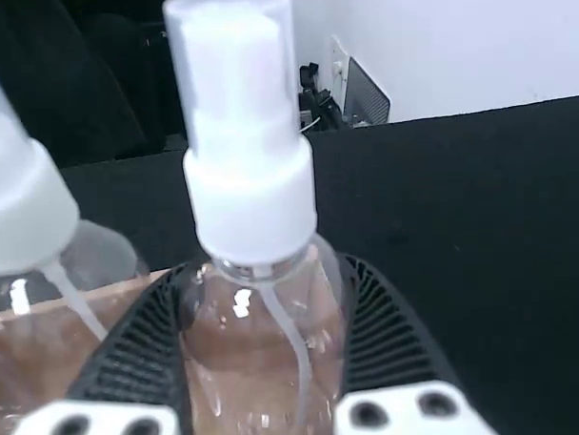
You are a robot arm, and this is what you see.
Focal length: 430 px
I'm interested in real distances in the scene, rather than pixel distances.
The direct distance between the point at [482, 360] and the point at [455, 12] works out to 0.609 m.
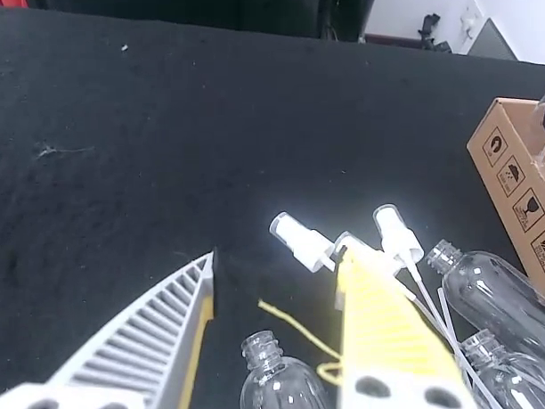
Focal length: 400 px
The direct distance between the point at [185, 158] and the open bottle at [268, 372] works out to 0.179 m.
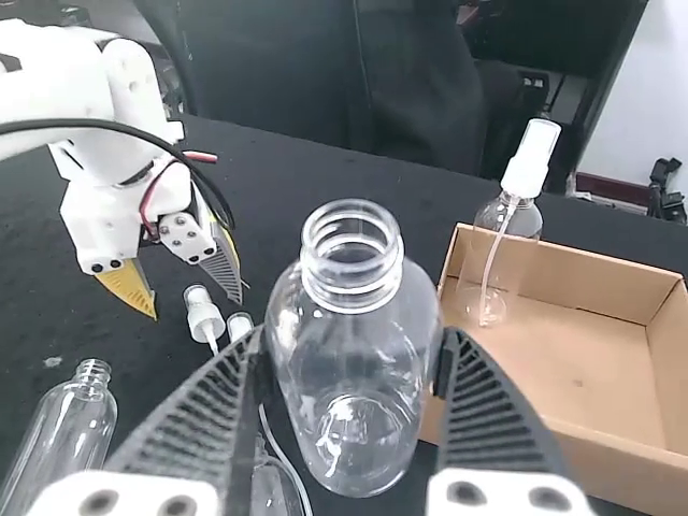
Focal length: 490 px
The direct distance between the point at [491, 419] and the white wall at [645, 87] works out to 1.762 m.
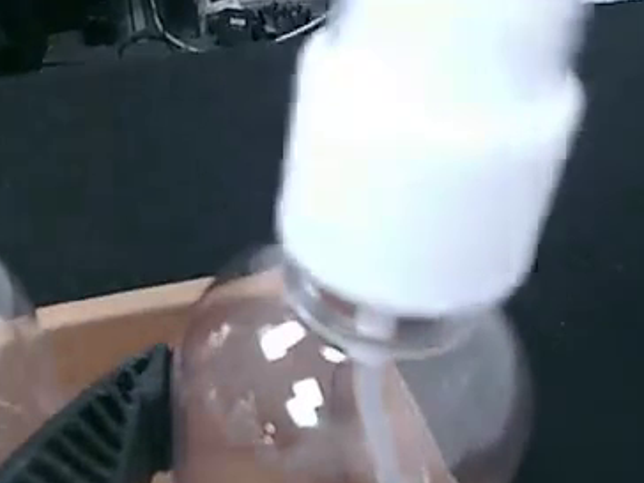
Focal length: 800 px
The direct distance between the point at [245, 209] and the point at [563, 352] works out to 0.095 m.
